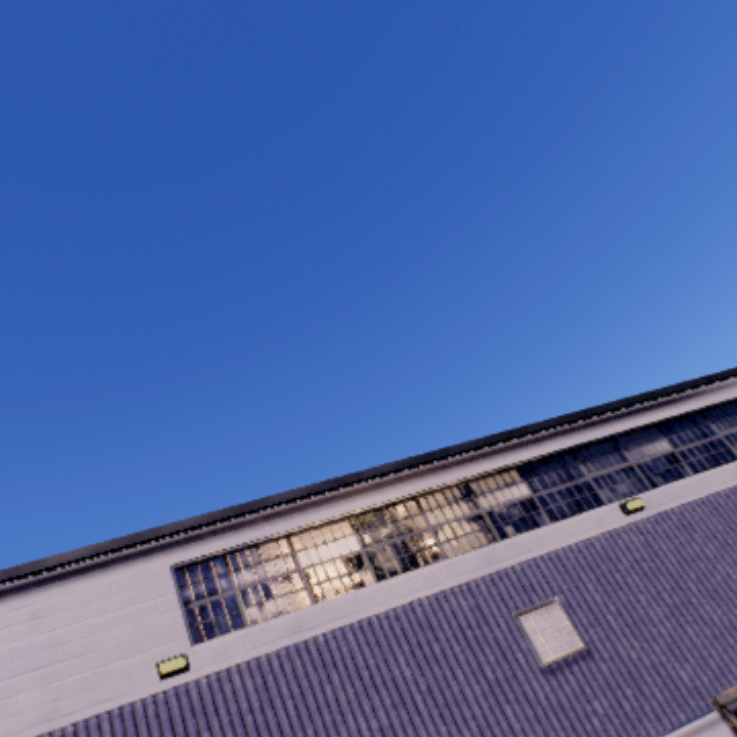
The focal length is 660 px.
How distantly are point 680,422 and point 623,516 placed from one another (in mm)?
3558

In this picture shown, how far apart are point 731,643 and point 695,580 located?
1.25m

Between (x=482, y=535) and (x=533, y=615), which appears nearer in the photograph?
(x=533, y=615)

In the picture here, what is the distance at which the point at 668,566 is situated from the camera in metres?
12.8

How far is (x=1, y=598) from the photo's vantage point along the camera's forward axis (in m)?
10.1

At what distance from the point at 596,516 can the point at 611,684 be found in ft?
10.9

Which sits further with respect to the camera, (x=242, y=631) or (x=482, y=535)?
(x=482, y=535)

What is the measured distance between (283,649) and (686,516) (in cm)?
877

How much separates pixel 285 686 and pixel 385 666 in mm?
1693

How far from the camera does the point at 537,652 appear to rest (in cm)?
1112

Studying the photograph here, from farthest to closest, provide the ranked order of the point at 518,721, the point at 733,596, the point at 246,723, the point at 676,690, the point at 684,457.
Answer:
the point at 684,457 → the point at 733,596 → the point at 676,690 → the point at 518,721 → the point at 246,723

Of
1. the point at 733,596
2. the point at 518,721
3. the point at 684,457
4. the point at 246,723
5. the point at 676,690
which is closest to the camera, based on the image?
the point at 246,723

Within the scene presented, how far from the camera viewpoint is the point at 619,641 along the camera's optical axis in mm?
11549

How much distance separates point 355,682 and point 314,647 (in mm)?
865

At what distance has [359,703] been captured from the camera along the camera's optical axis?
33.0ft

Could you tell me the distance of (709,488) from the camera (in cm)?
1428

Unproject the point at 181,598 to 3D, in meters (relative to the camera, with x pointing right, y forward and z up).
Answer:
(-3.19, 10.71, -3.98)

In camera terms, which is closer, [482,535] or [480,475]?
[482,535]

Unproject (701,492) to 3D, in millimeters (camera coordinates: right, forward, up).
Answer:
(7102, 14167, -2770)

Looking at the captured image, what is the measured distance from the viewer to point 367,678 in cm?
1033

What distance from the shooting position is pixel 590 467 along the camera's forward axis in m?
14.3

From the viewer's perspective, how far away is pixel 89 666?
9.70 metres

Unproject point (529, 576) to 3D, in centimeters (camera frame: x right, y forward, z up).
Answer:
(299, 1210, -398)
